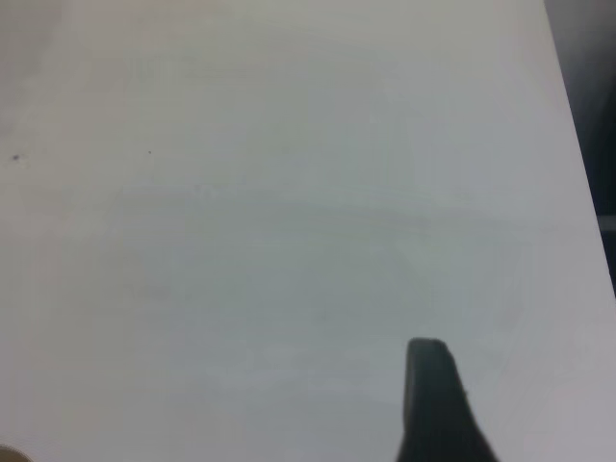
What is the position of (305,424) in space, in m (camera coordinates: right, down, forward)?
(0.002, 0.134, 0.418)

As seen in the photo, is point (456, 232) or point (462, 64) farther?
point (462, 64)

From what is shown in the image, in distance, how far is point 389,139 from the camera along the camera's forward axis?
0.557m

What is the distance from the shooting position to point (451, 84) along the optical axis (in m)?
0.597

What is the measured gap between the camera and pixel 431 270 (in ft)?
1.591

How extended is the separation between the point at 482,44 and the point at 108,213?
0.422 metres

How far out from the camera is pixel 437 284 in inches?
18.85

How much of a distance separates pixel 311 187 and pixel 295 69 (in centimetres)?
14.8

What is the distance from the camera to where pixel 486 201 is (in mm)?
523

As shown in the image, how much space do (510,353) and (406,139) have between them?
0.220 meters

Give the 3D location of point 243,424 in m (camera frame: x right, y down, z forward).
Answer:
(-0.042, 0.134, 0.416)

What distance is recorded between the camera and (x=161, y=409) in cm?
42.0

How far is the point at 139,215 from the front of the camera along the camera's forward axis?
0.504 meters

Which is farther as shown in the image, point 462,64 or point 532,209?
point 462,64

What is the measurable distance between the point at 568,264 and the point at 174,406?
1.102 ft

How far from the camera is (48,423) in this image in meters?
0.413

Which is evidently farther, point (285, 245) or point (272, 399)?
point (285, 245)

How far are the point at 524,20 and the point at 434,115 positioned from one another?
184 millimetres

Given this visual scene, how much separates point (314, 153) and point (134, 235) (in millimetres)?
178

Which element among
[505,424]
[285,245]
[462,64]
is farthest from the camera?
[462,64]

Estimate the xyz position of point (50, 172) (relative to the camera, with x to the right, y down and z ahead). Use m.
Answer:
(-0.224, -0.056, 0.524)

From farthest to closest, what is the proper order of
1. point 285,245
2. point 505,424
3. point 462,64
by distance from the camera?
point 462,64, point 285,245, point 505,424

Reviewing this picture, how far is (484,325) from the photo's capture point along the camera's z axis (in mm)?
461
